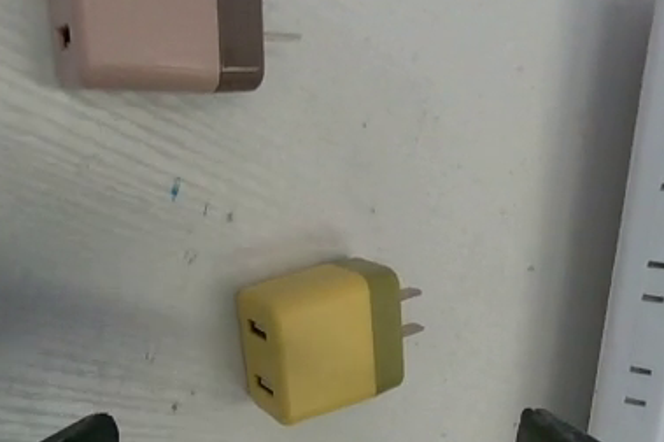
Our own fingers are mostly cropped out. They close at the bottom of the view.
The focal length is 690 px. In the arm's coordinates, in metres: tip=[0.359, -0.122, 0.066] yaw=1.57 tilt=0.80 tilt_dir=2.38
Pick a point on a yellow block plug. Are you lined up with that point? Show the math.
Yellow block plug: pixel (323, 334)
Spot straight below the gripper: (190, 337)
Error right in the image ≈ 0.030 m
Error up in the image ≈ 0.002 m
Image right, in the arm's axes = (cos(yaw), sin(yaw)) = (cos(1.57), sin(1.57)) = (0.001, 1.000)
Image up, in the arm's axes = (-sin(yaw), cos(yaw)) = (-1.000, 0.001)
Move = error right * image right + error up * image up = 0.030 * (0.001, 1.000) + 0.002 * (-1.000, 0.001) = (-0.002, 0.030) m
Target = tip + move = (0.359, -0.122) + (-0.002, 0.030) = (0.357, -0.092) m
Length of the move = sqrt((-0.002)^2 + 0.030^2) = 0.030 m
Lined up (within 0.02 m)? 0.030 >= 0.02, so no
